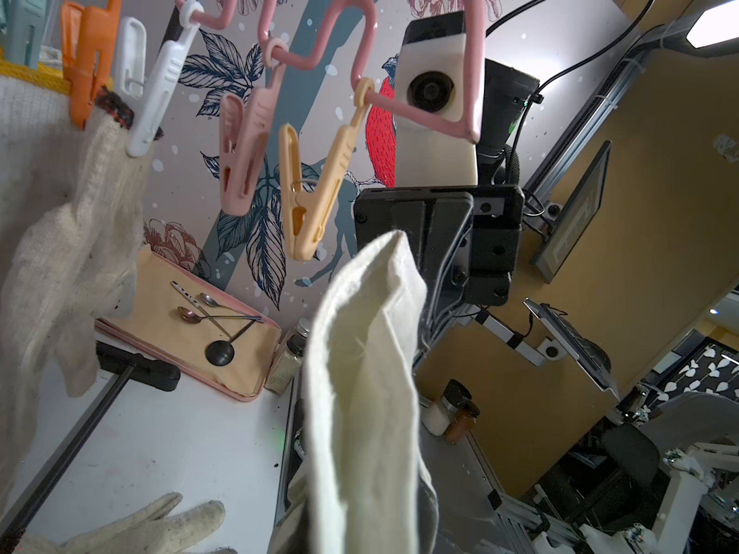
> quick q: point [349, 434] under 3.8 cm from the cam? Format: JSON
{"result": false}
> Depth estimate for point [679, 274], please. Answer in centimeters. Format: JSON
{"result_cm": 89.9}
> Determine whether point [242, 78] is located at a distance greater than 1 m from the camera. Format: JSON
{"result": false}
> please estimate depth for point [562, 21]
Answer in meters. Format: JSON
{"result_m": 0.639}
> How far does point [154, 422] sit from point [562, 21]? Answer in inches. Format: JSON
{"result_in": 38.0}
